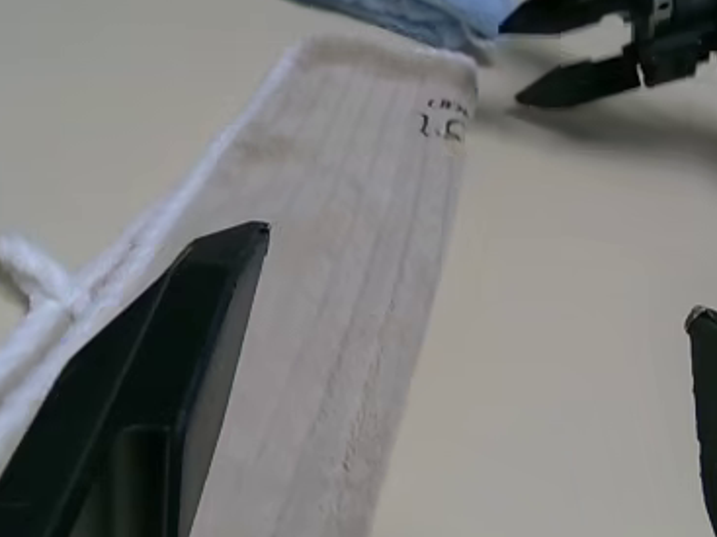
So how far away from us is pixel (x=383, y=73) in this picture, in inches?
Looks like 17.8 inches.
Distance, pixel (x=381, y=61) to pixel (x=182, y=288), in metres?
About 0.387 metres.
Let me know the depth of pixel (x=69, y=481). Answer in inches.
The camera is 2.9 inches from pixel (x=69, y=481).
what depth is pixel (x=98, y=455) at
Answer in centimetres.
I'd estimate 7.7 centimetres.
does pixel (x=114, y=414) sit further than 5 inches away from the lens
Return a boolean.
false
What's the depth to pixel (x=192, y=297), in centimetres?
Roughly 9.9 centimetres from the viewpoint.
